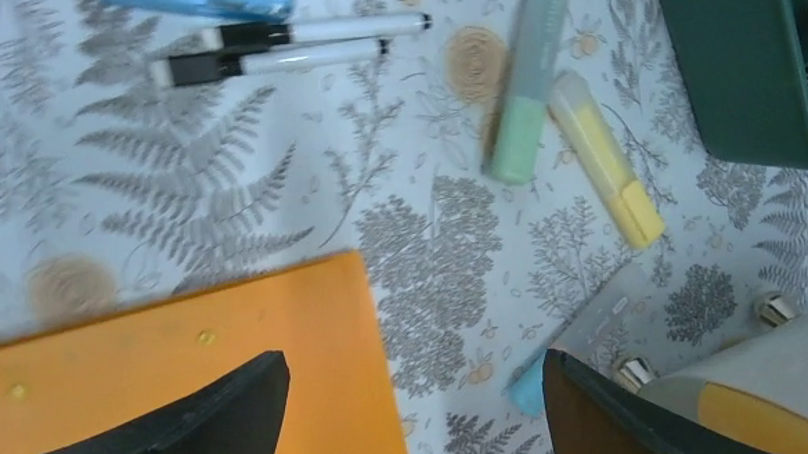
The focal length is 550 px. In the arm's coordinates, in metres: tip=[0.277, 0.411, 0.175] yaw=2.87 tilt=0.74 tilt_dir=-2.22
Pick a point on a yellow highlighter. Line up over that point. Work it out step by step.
Yellow highlighter: pixel (576, 112)
Going straight down, the gripper lands at: (326, 275)
Offset right in the picture ≈ 0.141 m
Offset up in the picture ≈ 0.088 m
Picture right, in the arm's axes = (cos(yaw), sin(yaw)) = (cos(2.87), sin(2.87)) = (-0.963, 0.268)
Picture up, in the arm's axes = (-sin(yaw), cos(yaw)) = (-0.268, -0.963)
Move = offset right × picture right + offset up × picture up = 0.141 × (-0.963, 0.268) + 0.088 × (-0.268, -0.963) = (-0.159, -0.047) m
Target = tip + move = (0.277, 0.411) + (-0.159, -0.047) = (0.118, 0.364) m
Distance to move = √((-0.159)² + (-0.047)²) = 0.166 m
Lined up before the move (within 0.02 m)? 0.166 ≥ 0.02, so no
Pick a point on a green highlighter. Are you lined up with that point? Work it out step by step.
Green highlighter: pixel (530, 85)
Going straight down, the gripper lands at: (326, 275)
Offset right in the picture ≈ 0.109 m
Offset up in the picture ≈ 0.100 m
Picture right, in the arm's axes = (cos(yaw), sin(yaw)) = (cos(2.87), sin(2.87)) = (-0.963, 0.268)
Picture up, in the arm's axes = (-sin(yaw), cos(yaw)) = (-0.268, -0.963)
Move = offset right × picture right + offset up × picture up = 0.109 × (-0.963, 0.268) + 0.100 × (-0.268, -0.963) = (-0.132, -0.067) m
Target = tip + move = (0.277, 0.411) + (-0.132, -0.067) = (0.145, 0.344) m
Distance to move = √((-0.132)² + (-0.067)²) = 0.148 m
Lined up (within 0.02 m)? 0.148 ≥ 0.02, so no
